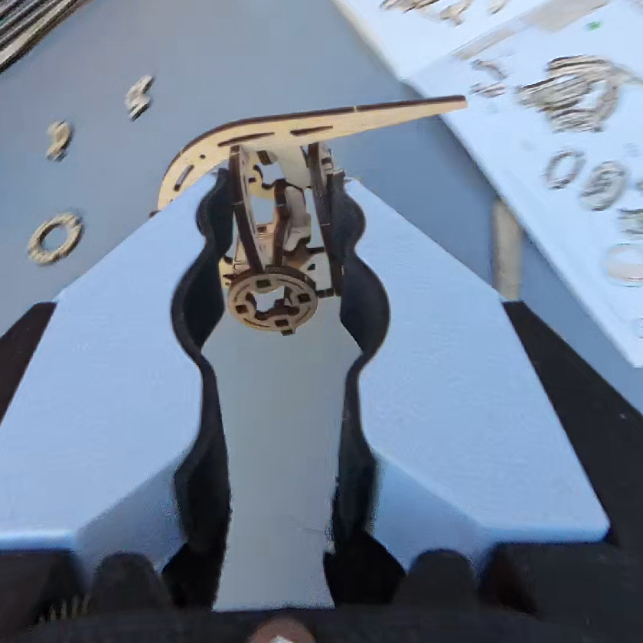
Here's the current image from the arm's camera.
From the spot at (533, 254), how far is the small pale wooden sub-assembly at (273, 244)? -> 10.1 centimeters
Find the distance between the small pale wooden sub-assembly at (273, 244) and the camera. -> 14.7 centimeters
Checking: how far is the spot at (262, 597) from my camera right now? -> 18.8 centimeters
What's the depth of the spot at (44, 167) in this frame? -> 30.4 centimeters
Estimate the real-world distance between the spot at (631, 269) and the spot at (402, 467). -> 15.2 centimeters
